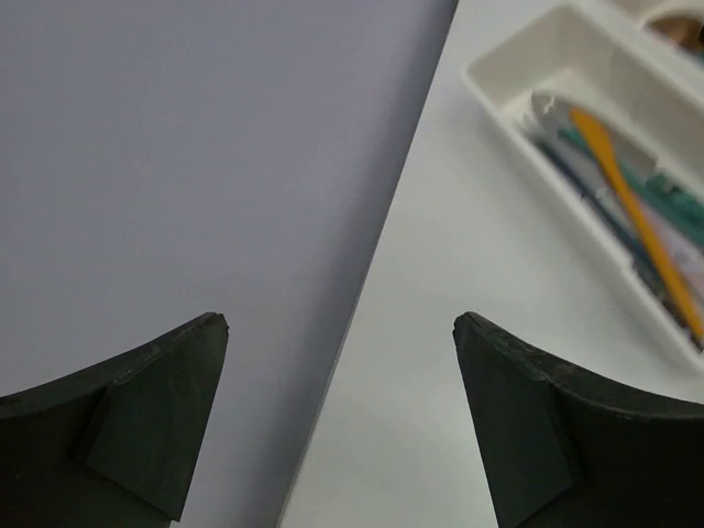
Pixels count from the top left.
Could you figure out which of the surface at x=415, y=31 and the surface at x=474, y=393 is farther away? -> When the surface at x=415, y=31 and the surface at x=474, y=393 are compared by camera distance, the farther is the surface at x=415, y=31.
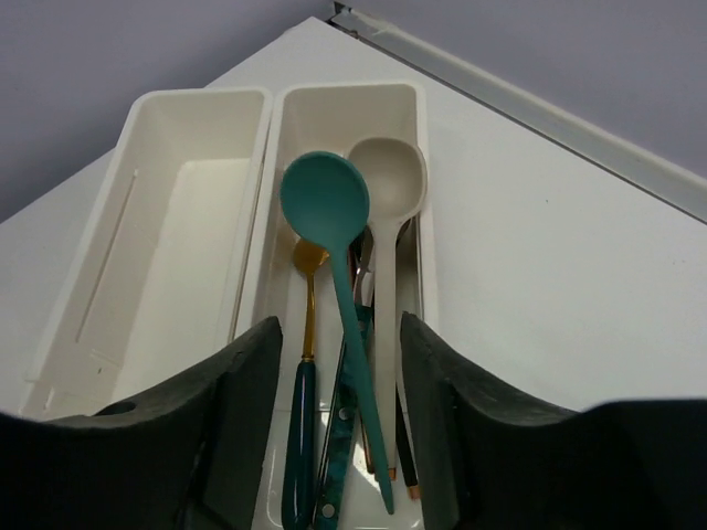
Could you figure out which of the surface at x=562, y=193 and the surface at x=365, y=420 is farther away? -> When the surface at x=562, y=193 and the surface at x=365, y=420 are compared by camera distance, the farther is the surface at x=562, y=193.
